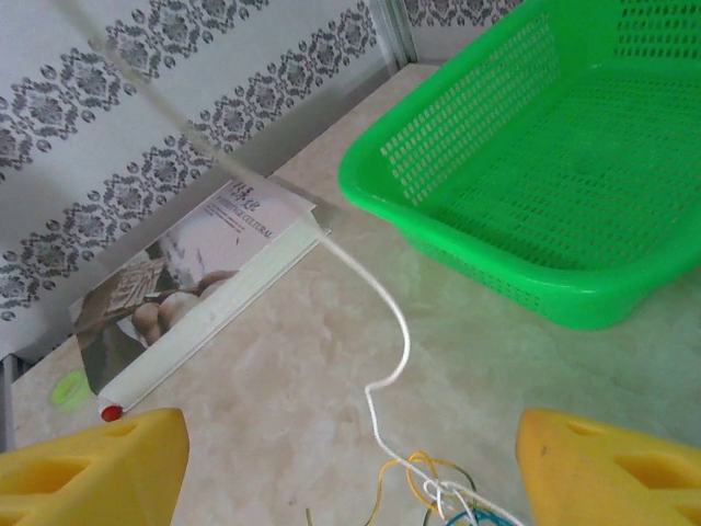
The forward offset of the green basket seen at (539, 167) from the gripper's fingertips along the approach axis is 0.33 m.
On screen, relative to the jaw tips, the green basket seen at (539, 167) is higher.
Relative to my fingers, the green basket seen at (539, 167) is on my right.
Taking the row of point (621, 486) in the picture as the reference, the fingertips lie above it.
